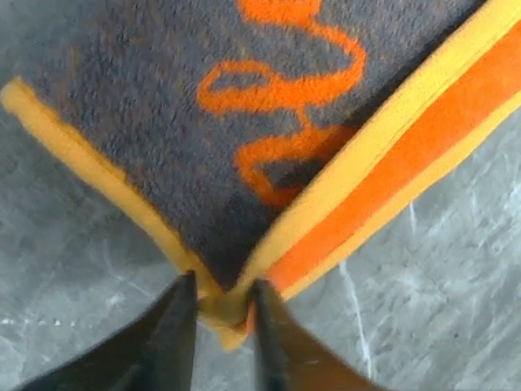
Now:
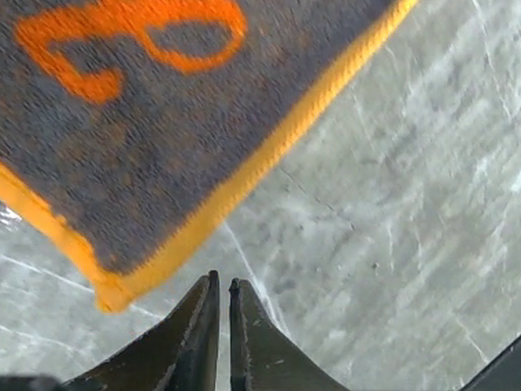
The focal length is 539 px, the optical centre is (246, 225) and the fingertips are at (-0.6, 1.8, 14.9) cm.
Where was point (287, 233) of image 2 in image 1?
[397, 303]
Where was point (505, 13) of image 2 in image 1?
out of view
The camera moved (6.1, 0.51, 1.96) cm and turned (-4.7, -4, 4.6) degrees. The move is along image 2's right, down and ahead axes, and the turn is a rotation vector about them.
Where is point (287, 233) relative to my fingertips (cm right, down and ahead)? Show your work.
Match in image 1: (397, 303)
Lens distortion: small
Corrected for the turn = (397, 303) rotated by (4.7, 4, -4.6) degrees = (441, 246)
Parallax in x = 441 - 287 = 154 px
Pixels from centre = 441 - 246 = 195 px
Depth = (focal length * move right - pixels from centre * move ahead) / parallax = (539 * 6.1 - 195 * 1.96) / 154 = (3287.9 - 382.2) / 154 = 2905.7 / 154 = 18.9 cm
Right of the camera = (x - centre x) * depth / focal length = (287 - 246) * 18.9 / 539 = 1.4 cm
Down from the camera = (y - centre y) * depth / focal length = (233 - 225) * 18.9 / 539 = 0.3 cm
From the fingertips = (right, down, depth) - fingertips = (1.4, 0.3, 18.9) - (-0.6, 1.8, 14.9) = (2.0, -1.5, 4.0) cm
Between the fingers? no
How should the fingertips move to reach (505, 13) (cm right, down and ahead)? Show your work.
Match in image 1: out of view, so can't triangulate
Depth: about 17.5 cm
Right of the camera = (x - centre x) * depth / focal length = (505 - 246) * 17.5 / 539 = 8.4 cm
Down from the camera = (y - centre y) * depth / focal length = (13 - 225) * 17.5 / 539 = -6.9 cm
From the fingertips = (right, down, depth) - fingertips = (8.4, -6.9, 17.5) - (-0.6, 1.8, 14.9) = (9.0, -8.7, 2.6) cm
Between the fingers? no
